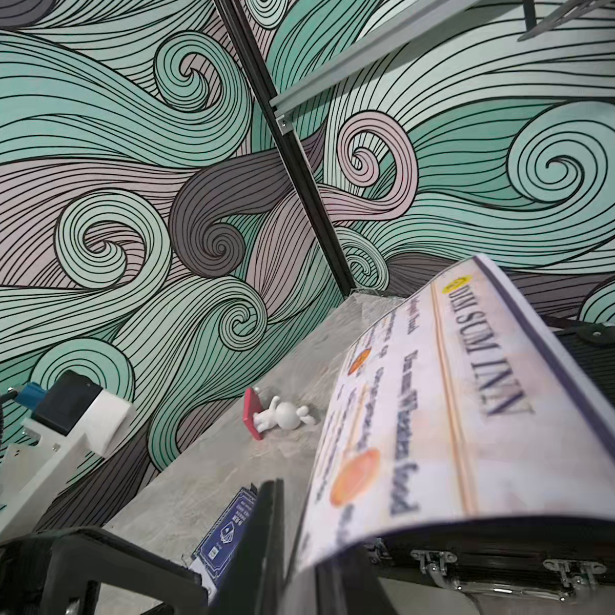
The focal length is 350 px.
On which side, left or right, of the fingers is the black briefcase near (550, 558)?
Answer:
Right.
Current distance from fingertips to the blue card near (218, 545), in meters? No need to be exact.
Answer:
0.38 m.
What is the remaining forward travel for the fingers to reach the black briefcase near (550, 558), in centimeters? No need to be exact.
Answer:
9 cm.
